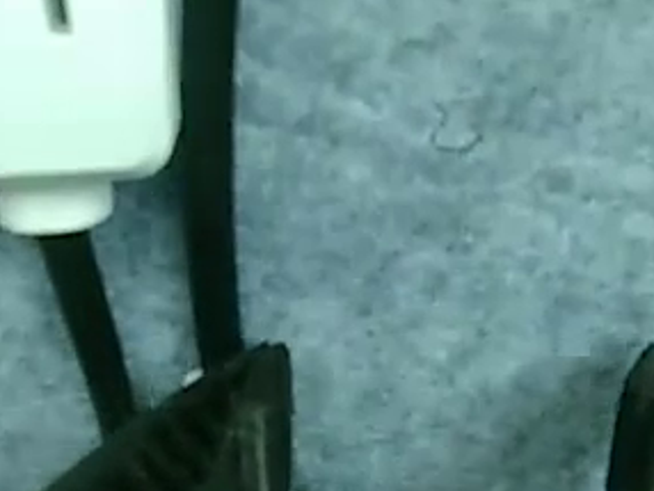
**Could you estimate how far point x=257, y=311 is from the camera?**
About 125 mm.

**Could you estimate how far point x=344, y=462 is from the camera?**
About 134 mm.

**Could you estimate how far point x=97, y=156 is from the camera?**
About 100 mm.

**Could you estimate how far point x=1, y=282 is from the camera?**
About 120 mm.

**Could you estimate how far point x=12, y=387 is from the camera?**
About 126 mm.

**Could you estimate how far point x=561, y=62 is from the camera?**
About 114 mm.

